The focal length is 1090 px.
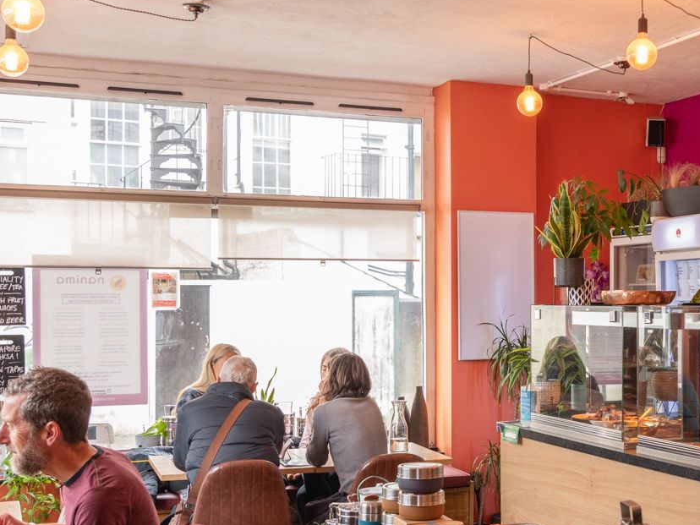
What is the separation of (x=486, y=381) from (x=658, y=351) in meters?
3.56

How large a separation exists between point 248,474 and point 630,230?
3372 mm

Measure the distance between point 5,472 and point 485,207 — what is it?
11.5 feet

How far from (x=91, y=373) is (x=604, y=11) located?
4.02m

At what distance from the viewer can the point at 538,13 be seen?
18.9 feet

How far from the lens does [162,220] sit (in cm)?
747

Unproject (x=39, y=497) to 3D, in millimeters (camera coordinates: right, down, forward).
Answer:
(-1287, 1000, 4871)

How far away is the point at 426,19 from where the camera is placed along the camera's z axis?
598cm

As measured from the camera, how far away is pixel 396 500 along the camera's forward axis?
13.4 ft

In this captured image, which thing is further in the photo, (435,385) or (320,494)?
(435,385)

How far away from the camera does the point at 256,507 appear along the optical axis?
5086mm

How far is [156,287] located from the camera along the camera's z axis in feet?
24.7

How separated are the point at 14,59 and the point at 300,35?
77.6 inches

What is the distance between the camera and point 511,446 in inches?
209

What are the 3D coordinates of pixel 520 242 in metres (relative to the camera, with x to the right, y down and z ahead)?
(1.23, -0.15, 7.77)

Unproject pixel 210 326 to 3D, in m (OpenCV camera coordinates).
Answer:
(-0.93, 0.45, 7.71)

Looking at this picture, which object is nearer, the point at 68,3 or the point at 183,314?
the point at 68,3

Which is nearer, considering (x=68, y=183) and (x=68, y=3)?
(x=68, y=3)

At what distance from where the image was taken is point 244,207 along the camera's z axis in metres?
7.62

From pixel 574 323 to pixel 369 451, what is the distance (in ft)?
4.81

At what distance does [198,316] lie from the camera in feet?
25.2
